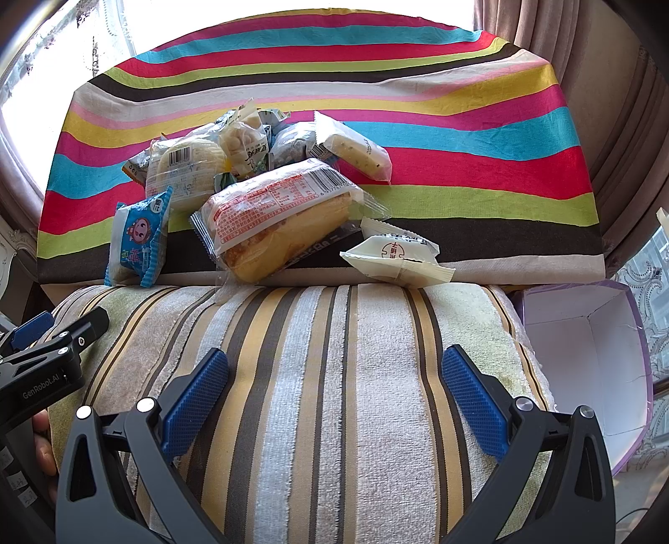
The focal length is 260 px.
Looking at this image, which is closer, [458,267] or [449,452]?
[449,452]

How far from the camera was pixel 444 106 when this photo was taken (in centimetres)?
31.8

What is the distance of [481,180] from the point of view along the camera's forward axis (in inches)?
9.40

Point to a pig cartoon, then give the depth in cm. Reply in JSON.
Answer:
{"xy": [140, 239], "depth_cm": 15.3}

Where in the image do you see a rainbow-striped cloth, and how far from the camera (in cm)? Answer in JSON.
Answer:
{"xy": [481, 138], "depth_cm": 28.6}

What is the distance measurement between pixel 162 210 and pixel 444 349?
8.42 inches

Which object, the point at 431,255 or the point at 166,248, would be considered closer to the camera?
the point at 431,255

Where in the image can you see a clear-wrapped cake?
[276,218]

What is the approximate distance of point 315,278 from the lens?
0.182 metres

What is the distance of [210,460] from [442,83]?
0.513 m

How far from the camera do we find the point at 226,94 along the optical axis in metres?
0.344

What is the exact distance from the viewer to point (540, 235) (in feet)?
0.667

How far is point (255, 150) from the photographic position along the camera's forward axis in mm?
207

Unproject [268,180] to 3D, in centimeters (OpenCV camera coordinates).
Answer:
(-4.5, -6.4, 15.8)

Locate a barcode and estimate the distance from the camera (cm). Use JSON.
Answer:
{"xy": [179, 155], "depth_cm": 17.5}

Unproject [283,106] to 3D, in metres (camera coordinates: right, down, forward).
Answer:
(-0.079, -0.259, 0.322)

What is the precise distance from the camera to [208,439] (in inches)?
2.98

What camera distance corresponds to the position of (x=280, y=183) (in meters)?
0.158

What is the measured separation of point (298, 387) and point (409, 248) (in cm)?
9.6

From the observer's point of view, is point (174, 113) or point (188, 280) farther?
point (174, 113)

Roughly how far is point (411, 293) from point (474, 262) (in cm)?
7.7
